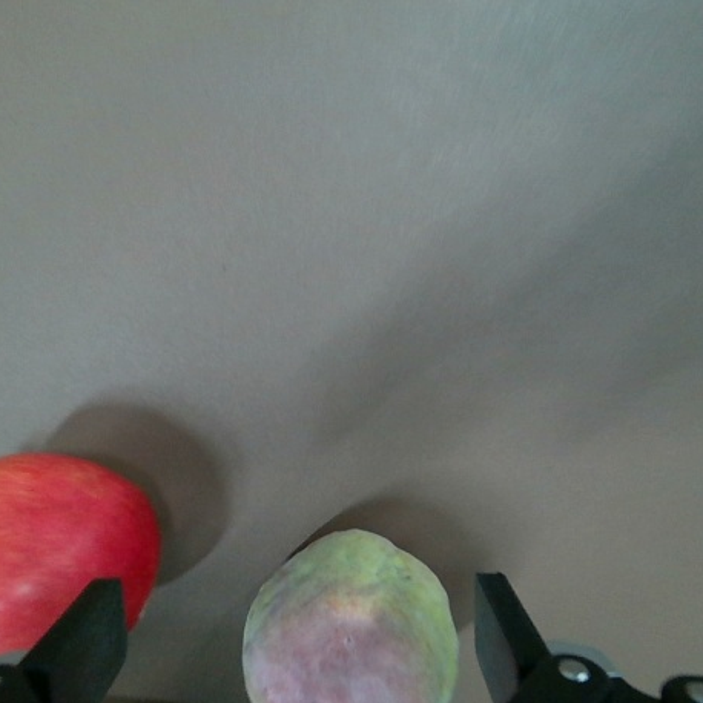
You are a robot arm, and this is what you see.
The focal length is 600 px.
<question>how far do I still have to push forward to be even with the fruit at (352, 643)</question>
<answer>0.3 inches</answer>
<question>how much do we translate the arm in the plane at right angles to the fingers to target the fruit at (352, 643)</question>
<answer>right 0.6 inches / down 0.8 inches</answer>
